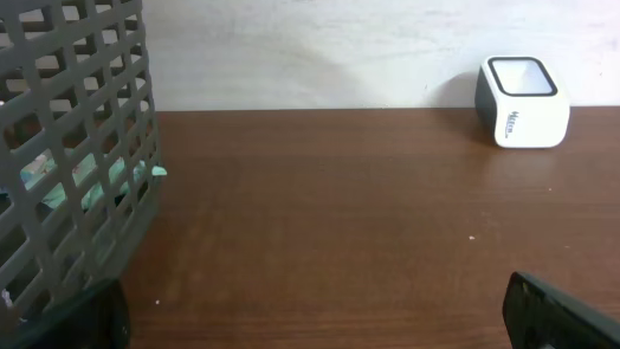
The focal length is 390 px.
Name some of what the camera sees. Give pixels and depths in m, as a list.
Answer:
- basket [57, 124]: 0.221 m

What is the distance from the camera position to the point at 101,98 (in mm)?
267

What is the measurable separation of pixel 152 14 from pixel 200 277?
42.1 cm

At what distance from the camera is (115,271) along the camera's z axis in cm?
30.9

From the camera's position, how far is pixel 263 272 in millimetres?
333

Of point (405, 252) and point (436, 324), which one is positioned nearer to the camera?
point (436, 324)

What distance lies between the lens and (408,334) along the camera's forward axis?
27.8cm

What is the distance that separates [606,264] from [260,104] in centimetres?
49.4

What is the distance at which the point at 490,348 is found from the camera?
0.265 meters

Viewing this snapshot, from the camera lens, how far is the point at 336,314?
11.59 inches

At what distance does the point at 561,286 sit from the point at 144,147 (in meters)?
0.372

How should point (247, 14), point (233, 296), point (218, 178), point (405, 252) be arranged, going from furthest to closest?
point (247, 14) > point (218, 178) > point (405, 252) > point (233, 296)

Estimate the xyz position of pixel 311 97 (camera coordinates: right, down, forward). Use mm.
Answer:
(3, -125, 618)

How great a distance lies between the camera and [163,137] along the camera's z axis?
557mm

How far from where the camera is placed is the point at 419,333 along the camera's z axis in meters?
0.278

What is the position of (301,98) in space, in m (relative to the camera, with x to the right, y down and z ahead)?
(-0.014, -0.123, 0.621)

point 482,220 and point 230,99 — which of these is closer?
point 482,220

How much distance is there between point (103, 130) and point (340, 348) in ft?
0.742
